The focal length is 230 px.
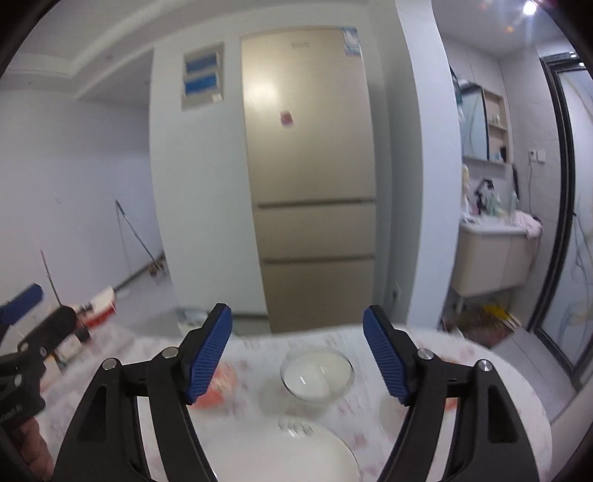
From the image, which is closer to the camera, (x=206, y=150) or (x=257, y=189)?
(x=257, y=189)

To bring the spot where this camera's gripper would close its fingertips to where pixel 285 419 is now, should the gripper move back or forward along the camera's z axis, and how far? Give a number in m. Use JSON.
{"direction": "forward", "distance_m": 0.120}

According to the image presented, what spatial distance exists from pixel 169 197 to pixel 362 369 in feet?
5.32

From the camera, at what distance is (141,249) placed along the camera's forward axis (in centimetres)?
264.8

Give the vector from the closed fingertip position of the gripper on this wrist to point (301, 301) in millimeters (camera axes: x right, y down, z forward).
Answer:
(27, 215, 916)

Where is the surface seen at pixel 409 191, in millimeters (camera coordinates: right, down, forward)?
(599, -294, 1070)

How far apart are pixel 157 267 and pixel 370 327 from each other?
3.32 metres

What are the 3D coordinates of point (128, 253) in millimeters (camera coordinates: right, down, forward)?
(-2190, 85, 2392)

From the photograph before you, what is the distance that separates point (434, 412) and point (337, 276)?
958 millimetres

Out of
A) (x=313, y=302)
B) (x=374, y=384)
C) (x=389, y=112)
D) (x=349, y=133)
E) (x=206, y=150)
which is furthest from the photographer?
(x=206, y=150)

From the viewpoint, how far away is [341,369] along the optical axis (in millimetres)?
341

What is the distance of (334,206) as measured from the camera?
89.6 cm

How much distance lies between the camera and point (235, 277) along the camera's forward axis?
1.63 metres

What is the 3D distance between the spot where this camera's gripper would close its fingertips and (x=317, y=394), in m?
0.26

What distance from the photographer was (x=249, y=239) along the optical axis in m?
1.53

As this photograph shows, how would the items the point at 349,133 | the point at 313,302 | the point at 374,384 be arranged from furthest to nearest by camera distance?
the point at 313,302 → the point at 349,133 → the point at 374,384

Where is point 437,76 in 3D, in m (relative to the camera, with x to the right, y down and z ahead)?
(0.689, -0.827, 0.705)

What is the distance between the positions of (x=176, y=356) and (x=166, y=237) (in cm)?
178.3

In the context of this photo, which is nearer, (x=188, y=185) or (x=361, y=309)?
(x=361, y=309)

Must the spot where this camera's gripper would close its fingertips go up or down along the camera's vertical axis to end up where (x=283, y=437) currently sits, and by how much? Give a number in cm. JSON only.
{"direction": "down", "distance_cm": 23.2}

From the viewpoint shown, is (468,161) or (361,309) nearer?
(361,309)

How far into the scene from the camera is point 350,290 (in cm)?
100.9

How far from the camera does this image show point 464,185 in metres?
0.90

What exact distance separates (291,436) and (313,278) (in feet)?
2.55

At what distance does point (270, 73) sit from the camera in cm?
73.1

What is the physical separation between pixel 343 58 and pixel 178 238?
5.131 ft

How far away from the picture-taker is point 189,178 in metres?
1.41
